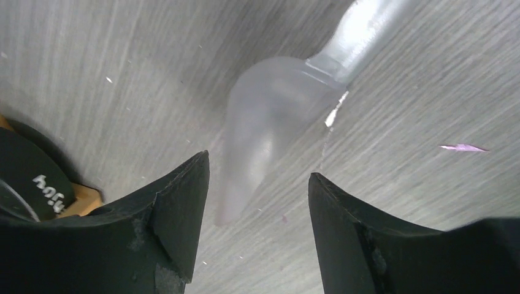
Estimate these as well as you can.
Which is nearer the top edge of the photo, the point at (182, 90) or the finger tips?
The point at (182, 90).
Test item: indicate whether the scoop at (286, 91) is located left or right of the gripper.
Right.
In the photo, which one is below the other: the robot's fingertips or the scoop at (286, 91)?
The robot's fingertips.
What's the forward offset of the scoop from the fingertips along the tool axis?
5.3 cm.
